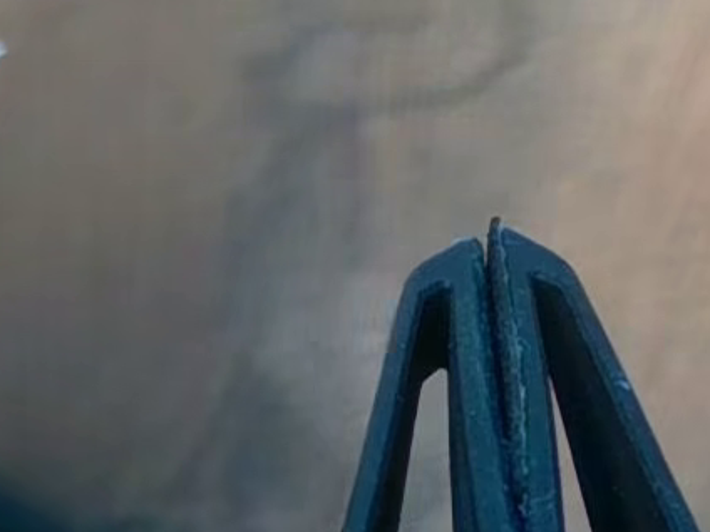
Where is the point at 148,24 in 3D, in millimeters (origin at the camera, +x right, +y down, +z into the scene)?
(-78, -90, 412)

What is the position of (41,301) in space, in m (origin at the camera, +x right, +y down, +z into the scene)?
(-0.137, 0.016, 0.473)

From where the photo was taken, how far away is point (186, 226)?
449 millimetres

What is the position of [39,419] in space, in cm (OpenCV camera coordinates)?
(-14.7, 7.2, 50.2)

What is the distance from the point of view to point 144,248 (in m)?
0.455

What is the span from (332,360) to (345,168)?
90 millimetres

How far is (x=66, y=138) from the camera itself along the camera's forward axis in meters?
0.438

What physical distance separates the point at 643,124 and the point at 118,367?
0.249 metres

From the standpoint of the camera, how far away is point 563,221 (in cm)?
43.0

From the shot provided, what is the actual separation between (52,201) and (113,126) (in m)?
0.044

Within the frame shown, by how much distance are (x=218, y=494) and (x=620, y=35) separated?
27.8 centimetres

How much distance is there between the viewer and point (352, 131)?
422 mm

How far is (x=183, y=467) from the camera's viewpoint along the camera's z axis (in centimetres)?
50.5

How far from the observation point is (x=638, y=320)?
444 mm

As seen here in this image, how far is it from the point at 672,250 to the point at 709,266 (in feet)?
0.056

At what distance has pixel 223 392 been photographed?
19.00 inches

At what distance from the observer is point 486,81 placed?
40.7cm
